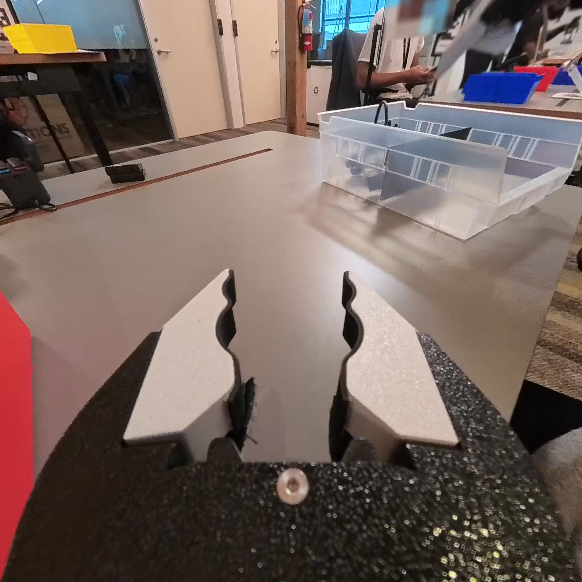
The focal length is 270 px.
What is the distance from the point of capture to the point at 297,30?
9.668 feet

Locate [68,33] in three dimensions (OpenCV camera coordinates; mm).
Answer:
(-1111, -1274, 1383)

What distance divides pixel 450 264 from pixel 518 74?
1678 millimetres

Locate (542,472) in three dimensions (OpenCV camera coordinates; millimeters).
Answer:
(196, 143, 206)

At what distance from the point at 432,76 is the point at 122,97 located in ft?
11.047

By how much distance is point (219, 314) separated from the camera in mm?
99

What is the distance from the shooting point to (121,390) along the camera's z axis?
70 millimetres

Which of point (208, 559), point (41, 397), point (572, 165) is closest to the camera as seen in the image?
point (208, 559)

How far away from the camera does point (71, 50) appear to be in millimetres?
1420

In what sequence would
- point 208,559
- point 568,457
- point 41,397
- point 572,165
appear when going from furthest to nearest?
1. point 572,165
2. point 568,457
3. point 41,397
4. point 208,559

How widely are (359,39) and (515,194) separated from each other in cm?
218.0

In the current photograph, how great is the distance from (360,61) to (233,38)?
3.036 metres

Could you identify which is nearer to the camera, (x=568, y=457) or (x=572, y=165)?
(x=568, y=457)

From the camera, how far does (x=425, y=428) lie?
0.062 m

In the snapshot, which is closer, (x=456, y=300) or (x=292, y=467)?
(x=292, y=467)

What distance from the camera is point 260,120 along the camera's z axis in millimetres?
4661

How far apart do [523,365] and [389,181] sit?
0.899 feet

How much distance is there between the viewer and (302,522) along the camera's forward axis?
0.044m

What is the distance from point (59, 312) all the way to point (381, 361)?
290 mm

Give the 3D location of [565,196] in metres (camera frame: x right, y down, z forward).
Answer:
(0.430, -0.146, 0.431)

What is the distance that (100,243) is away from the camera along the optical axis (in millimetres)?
338

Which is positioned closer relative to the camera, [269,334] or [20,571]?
[20,571]

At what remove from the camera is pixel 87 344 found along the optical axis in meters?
0.215
